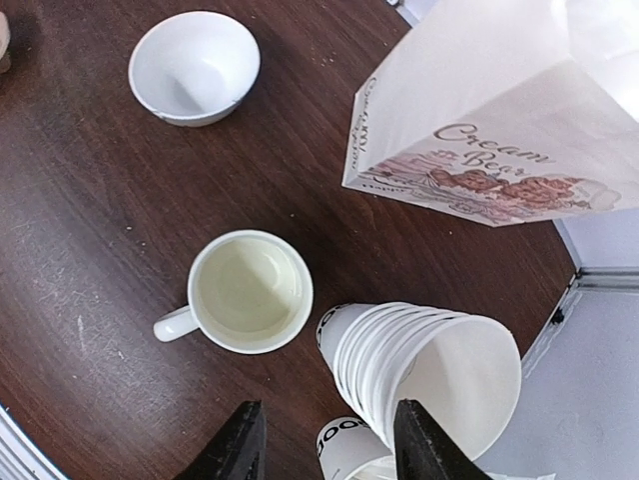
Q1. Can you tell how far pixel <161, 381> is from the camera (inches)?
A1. 11.3 in.

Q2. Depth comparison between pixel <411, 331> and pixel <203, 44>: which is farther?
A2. Pixel <203, 44>.

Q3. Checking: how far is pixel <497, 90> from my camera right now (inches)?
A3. 5.0 in.

